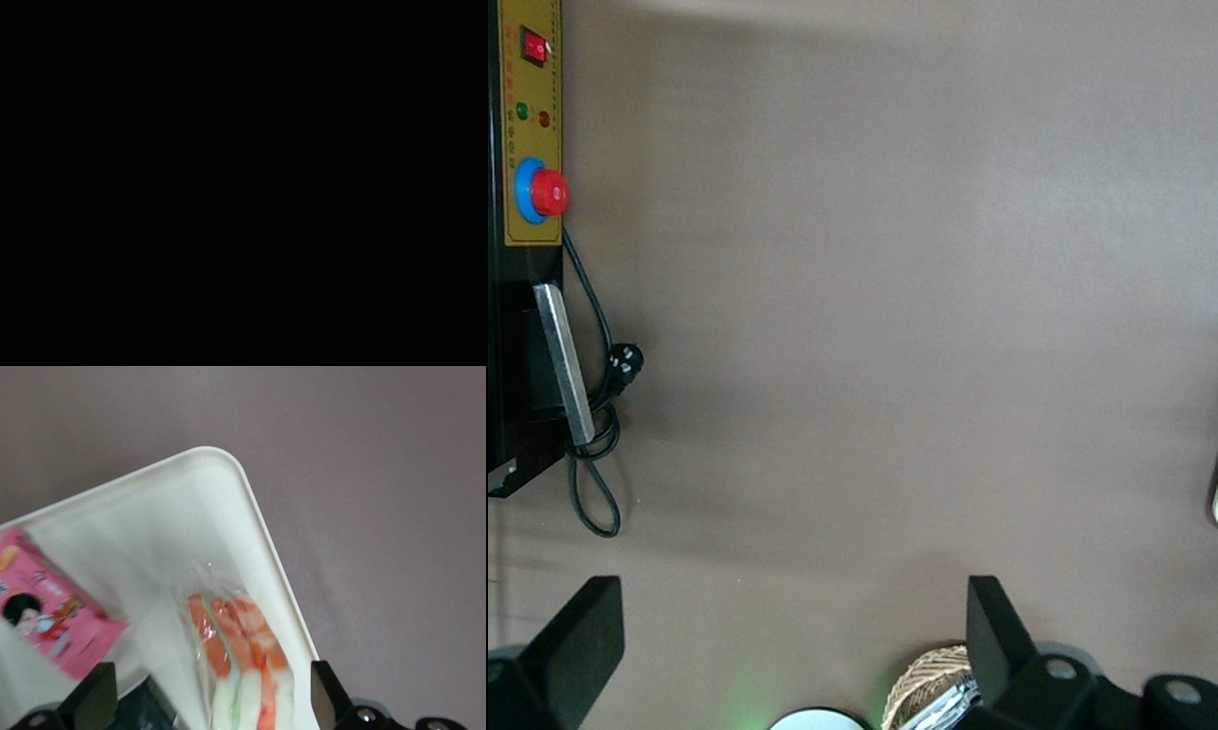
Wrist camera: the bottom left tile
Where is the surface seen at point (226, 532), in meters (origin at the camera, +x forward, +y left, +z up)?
(0.280, 0.014, 0.013)

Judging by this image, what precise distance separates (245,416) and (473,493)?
205mm

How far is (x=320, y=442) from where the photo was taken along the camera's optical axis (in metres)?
0.285

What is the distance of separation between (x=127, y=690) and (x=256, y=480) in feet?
0.670

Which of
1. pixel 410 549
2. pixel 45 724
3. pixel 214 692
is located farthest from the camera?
pixel 410 549

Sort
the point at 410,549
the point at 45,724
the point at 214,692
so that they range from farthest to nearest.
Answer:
the point at 410,549, the point at 214,692, the point at 45,724

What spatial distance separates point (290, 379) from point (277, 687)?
0.257 metres

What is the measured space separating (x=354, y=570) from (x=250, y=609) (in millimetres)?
94

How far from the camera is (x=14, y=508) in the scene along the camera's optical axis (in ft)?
0.921

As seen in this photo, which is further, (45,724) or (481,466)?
(481,466)

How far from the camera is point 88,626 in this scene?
241 mm

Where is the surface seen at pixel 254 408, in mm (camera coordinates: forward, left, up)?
(287, -10, 121)

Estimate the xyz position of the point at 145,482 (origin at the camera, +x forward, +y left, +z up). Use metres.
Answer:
(0.282, 0.083, 0.056)

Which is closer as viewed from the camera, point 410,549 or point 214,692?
point 214,692

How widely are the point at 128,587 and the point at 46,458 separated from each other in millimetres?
134

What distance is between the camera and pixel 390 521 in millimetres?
282

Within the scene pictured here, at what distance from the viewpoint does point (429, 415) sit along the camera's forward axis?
287mm

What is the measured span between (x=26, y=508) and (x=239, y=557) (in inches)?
7.40

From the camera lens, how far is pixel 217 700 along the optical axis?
0.859 ft

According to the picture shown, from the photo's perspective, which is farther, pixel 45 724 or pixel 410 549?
pixel 410 549

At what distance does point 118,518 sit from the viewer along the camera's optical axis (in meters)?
0.280

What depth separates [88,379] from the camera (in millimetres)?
288

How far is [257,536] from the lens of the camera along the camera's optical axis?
28.0 centimetres
